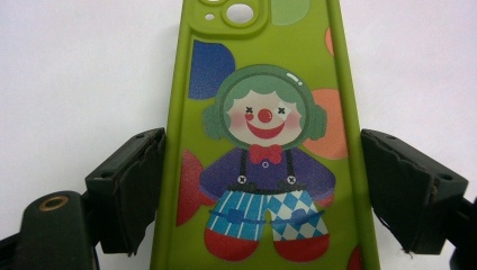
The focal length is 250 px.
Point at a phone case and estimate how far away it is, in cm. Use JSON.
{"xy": [266, 206], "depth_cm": 8.0}
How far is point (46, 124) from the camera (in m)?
0.136
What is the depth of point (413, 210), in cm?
6.4
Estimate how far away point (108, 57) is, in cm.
15.1
